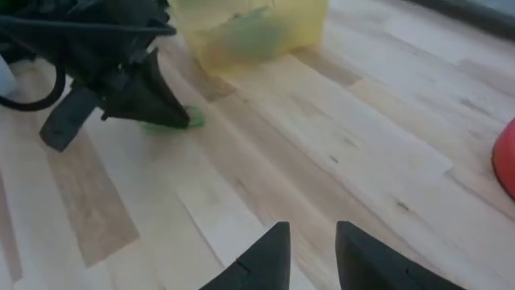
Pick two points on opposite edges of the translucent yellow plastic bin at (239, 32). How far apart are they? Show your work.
Real size ≈ 17.6 cm
Opposite edges: (185, 37), (319, 37)
Size in pixels = 319 - 185 = 134 px
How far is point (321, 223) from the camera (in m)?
0.266
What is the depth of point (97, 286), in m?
0.247
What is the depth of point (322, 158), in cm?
30.9
